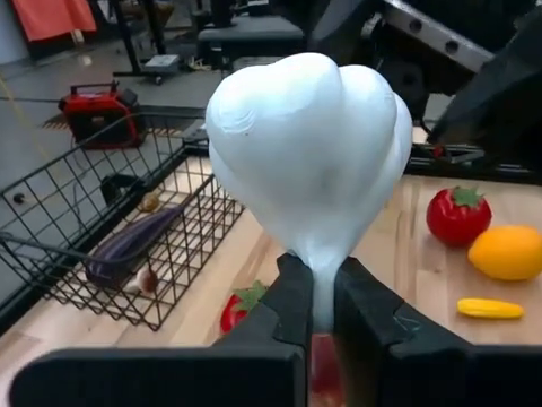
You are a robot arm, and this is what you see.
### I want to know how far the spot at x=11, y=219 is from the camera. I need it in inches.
approx. 83.9 inches

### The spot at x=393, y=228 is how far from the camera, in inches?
approx. 18.6 inches

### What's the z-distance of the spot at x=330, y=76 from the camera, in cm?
approx. 9.3 centimeters

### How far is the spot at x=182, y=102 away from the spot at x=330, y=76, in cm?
approx. 340.0 centimeters

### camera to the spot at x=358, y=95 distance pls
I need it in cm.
approx. 9.6 centimeters

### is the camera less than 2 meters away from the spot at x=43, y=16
no

